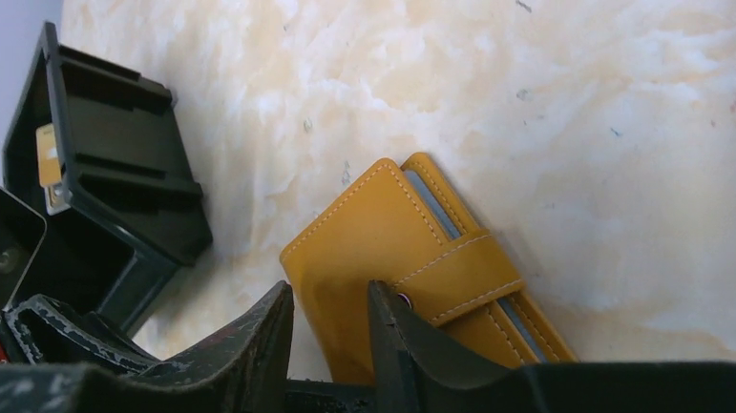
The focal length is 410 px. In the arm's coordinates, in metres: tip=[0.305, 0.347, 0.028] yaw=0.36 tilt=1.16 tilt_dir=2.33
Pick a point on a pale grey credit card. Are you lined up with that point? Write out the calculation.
Pale grey credit card: at (430, 200)
Going straight down, the gripper lands at: (348, 288)
Gap right in the image: about 0.031 m
Gap up in the image: about 0.031 m
Image right, in the arm's axes = (cos(yaw), sin(yaw)) = (cos(0.36), sin(0.36)) = (0.936, 0.352)
Image up, in the arm's axes = (-sin(yaw), cos(yaw)) = (-0.352, 0.936)
Move = gap right * image right + gap up * image up = 0.031 * (0.936, 0.352) + 0.031 * (-0.352, 0.936) = (0.018, 0.040) m
Goal = tip + move = (0.305, 0.347) + (0.018, 0.040) = (0.323, 0.387) m
Distance to move = sqrt(0.018^2 + 0.040^2) = 0.044 m
Lined up (within 0.02 m)? 0.044 >= 0.02, so no
